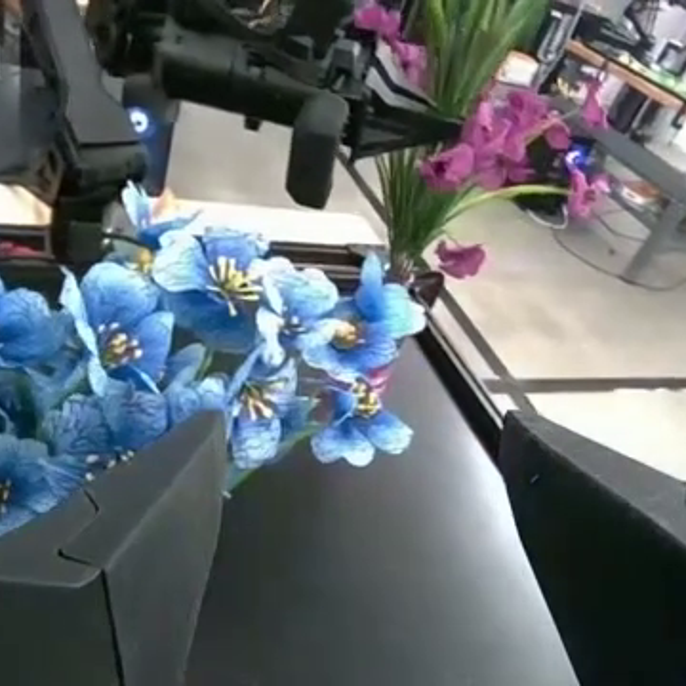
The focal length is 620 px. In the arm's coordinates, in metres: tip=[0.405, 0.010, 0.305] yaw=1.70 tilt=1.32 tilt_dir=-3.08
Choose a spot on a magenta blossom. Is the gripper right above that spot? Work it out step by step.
Magenta blossom: pixel (444, 168)
Going straight down, the gripper lands: below the image
Error right in the image ≈ 0.079 m
Error up in the image ≈ 0.294 m
Image right, in the arm's axes = (cos(yaw), sin(yaw)) = (cos(1.70), sin(1.70)) = (-0.129, 0.992)
Image up, in the arm's axes = (-sin(yaw), cos(yaw)) = (-0.992, -0.129)
Move = error right × image right + error up × image up = 0.079 × (-0.129, 0.992) + 0.294 × (-0.992, -0.129) = (-0.302, 0.040) m
Goal = tip + move = (0.405, 0.010) + (-0.302, 0.040) = (0.103, 0.050) m
Distance to move = √((-0.302)² + 0.040²) = 0.305 m
Lined up (within 0.02 m)? 0.305 ≥ 0.02, so no
